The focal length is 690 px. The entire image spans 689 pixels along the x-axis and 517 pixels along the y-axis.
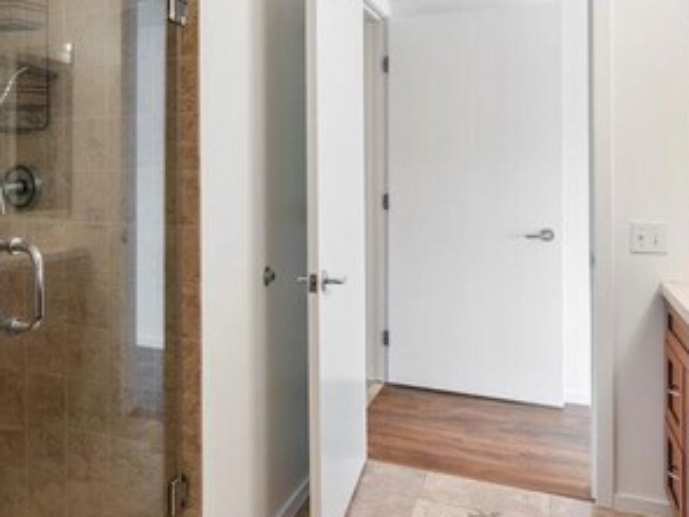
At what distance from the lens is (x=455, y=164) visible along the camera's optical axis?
3.95 meters

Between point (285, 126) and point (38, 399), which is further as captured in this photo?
point (285, 126)

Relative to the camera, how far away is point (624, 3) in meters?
2.67

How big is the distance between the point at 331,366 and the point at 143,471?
71 cm

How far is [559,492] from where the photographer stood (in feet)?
9.71

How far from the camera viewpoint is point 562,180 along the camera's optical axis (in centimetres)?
386

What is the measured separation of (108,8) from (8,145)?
48 centimetres

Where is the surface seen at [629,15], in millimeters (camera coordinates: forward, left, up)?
(2675, -1007, 895)

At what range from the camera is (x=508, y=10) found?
12.5ft

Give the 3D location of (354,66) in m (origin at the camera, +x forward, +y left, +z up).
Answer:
(2.59, -0.03, 0.73)

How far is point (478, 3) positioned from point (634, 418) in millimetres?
2259

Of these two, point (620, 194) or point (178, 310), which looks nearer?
point (178, 310)

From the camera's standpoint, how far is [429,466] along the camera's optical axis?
10.3 feet

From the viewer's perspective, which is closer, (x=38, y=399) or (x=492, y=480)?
(x=38, y=399)

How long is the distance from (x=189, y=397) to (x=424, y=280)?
236cm

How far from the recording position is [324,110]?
2.14m

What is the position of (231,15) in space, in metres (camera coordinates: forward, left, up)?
(1.98, 0.34, 0.73)

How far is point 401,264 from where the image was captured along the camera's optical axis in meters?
4.08

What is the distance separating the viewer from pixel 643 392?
2816 millimetres

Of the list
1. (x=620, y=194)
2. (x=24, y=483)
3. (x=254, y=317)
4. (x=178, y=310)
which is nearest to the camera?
(x=24, y=483)

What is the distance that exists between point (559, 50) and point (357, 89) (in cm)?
159

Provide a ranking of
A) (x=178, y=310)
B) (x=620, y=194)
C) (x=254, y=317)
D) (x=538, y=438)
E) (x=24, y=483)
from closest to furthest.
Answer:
(x=24, y=483) < (x=178, y=310) < (x=254, y=317) < (x=620, y=194) < (x=538, y=438)

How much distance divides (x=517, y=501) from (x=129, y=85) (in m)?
2.14
